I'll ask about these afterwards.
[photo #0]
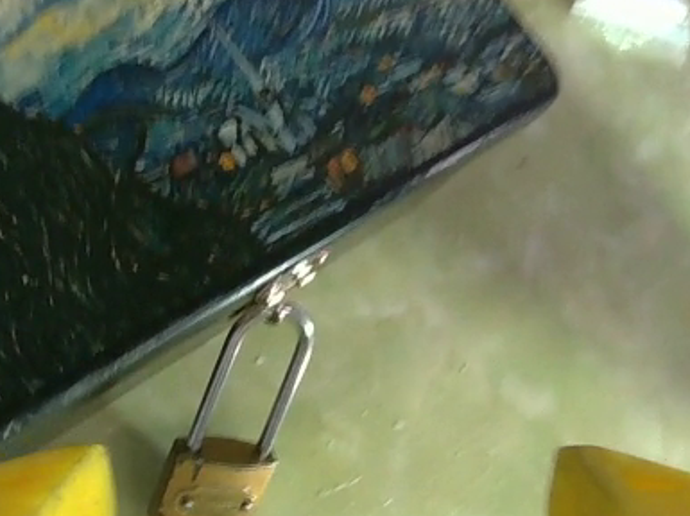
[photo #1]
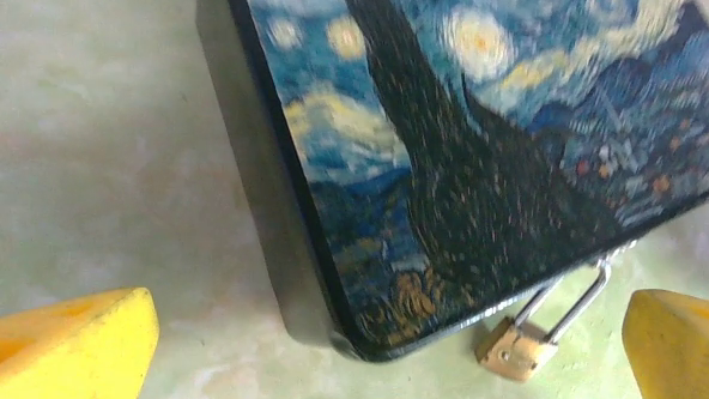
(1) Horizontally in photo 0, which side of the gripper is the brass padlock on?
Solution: Left
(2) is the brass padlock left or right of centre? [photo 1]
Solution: Right
